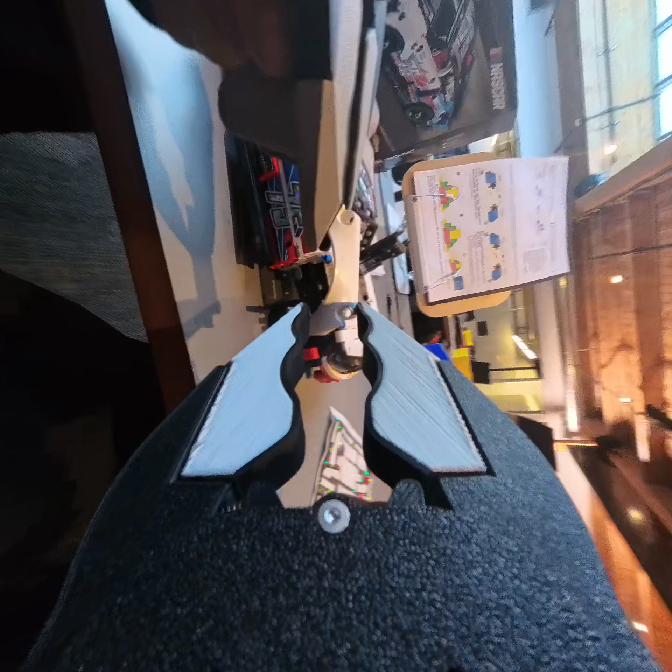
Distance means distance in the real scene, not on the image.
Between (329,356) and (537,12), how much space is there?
7961mm

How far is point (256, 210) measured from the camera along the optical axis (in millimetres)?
200

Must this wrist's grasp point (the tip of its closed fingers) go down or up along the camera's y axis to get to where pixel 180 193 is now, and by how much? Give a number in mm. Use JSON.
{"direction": "up", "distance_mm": 71}

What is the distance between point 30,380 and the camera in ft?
0.572

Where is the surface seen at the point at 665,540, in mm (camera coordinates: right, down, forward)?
(4361, 2707, 3731)

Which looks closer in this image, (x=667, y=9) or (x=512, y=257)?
(x=512, y=257)

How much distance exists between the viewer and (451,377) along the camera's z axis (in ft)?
0.296

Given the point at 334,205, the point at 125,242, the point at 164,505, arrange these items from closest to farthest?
the point at 164,505 < the point at 334,205 < the point at 125,242

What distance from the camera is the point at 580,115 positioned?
15.295 ft

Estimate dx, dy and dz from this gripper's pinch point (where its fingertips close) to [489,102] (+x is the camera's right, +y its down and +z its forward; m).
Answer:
(0.258, -0.379, 0.322)

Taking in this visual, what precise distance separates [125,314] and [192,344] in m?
0.801

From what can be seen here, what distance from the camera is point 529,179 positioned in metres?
0.654

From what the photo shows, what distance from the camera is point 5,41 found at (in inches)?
6.00

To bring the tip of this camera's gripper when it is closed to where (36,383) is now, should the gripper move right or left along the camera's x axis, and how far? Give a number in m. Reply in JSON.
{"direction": "left", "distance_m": 0.187}

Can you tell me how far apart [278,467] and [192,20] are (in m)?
0.179

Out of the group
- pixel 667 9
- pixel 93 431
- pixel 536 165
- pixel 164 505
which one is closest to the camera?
pixel 164 505

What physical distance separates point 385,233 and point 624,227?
20.980ft

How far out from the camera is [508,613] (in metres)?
0.041

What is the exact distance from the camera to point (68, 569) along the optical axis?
0.622 feet

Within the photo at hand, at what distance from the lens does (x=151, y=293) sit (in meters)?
0.163

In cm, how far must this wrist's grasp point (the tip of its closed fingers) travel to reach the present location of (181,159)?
13.3

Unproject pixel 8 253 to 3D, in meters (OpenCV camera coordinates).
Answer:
(-0.692, -0.175, 0.596)

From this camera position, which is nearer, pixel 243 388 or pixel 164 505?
pixel 164 505

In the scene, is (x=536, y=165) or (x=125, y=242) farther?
(x=536, y=165)

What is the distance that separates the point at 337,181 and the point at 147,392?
0.217 m

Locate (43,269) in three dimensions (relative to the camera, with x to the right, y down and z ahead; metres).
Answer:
(-0.668, -0.152, 0.644)

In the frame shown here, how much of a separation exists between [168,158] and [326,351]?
15.1 cm
